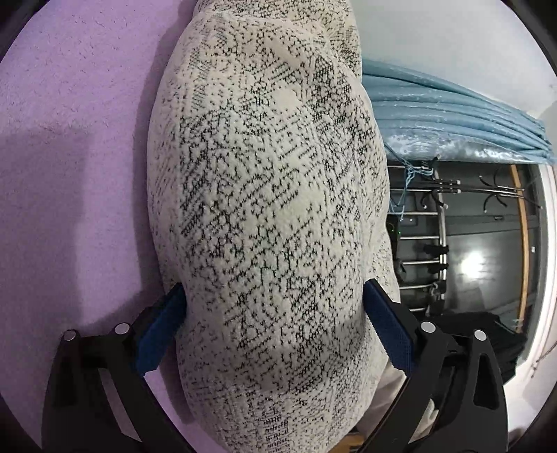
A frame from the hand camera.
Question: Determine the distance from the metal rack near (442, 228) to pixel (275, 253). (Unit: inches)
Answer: 49.7 in

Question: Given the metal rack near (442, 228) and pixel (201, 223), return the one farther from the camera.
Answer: the metal rack near (442, 228)

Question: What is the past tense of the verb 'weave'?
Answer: Wove

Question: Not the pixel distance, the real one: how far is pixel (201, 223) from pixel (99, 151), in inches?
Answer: 3.0 in

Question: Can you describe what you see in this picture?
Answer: A bunched-up piece of white fabric with dark specks sits between two black gripper fingers over a purple surface, with light blue material and a metal rack in the background.

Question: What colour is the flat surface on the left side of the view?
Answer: Purple

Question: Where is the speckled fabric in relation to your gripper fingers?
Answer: The speckled fabric is between your two gripper fingers.

